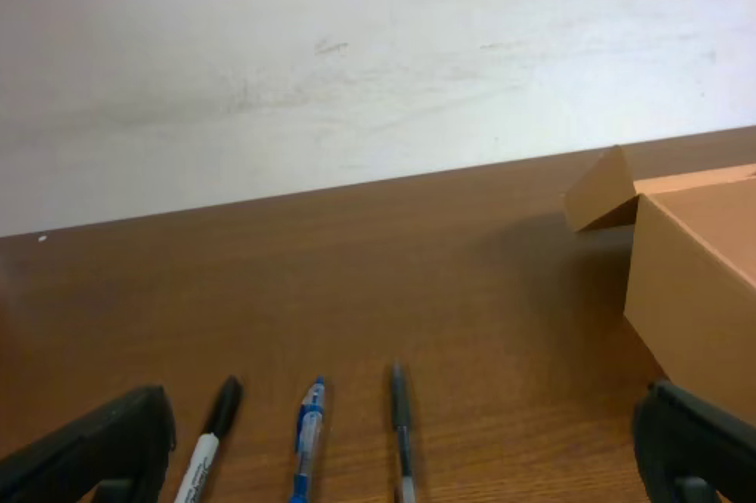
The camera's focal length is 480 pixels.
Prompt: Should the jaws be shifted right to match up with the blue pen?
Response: No.

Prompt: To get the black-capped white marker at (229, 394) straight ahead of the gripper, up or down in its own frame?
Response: down

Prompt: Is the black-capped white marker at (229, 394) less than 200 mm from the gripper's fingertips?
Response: No.

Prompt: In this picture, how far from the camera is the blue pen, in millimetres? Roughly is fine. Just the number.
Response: 304

